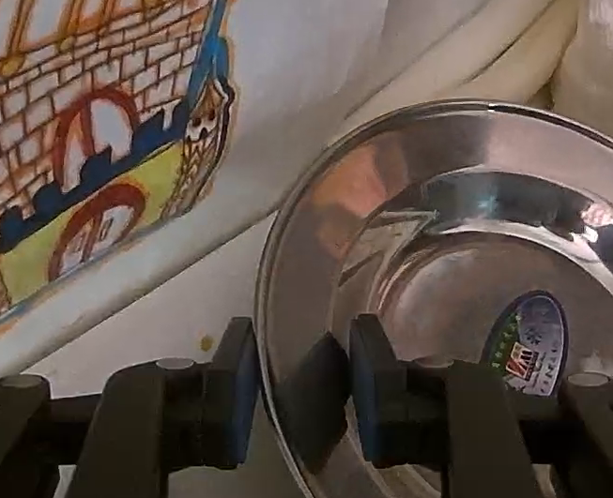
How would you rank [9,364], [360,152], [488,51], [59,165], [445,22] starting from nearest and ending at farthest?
1. [59,165]
2. [9,364]
3. [360,152]
4. [445,22]
5. [488,51]

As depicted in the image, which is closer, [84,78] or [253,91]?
[84,78]

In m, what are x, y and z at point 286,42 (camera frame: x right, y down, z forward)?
(-0.005, -0.052, 0.173)

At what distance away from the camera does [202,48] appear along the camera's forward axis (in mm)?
151

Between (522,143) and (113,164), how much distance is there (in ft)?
0.381

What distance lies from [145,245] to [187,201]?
0.016m

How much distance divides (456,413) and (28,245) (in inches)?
3.96

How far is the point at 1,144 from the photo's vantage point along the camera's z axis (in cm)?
12.2

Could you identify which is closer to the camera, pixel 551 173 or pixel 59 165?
pixel 59 165

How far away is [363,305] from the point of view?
0.180 metres

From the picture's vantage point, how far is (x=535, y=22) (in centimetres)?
27.1

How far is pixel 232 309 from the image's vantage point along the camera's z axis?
19.8 centimetres

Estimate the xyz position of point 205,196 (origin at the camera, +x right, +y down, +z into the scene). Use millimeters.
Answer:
(-27, -14, 189)

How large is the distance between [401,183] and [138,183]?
0.238ft

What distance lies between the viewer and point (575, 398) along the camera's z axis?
0.092m

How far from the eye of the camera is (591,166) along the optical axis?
0.648 ft

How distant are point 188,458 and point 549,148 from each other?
144 mm

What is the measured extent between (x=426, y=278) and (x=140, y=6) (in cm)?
10.6

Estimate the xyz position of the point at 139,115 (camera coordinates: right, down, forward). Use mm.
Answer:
(-37, -29, 148)

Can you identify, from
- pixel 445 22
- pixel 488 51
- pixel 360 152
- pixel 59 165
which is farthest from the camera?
pixel 488 51

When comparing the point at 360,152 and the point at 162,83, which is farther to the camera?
the point at 360,152

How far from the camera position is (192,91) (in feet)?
0.516

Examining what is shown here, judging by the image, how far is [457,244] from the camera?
0.648ft
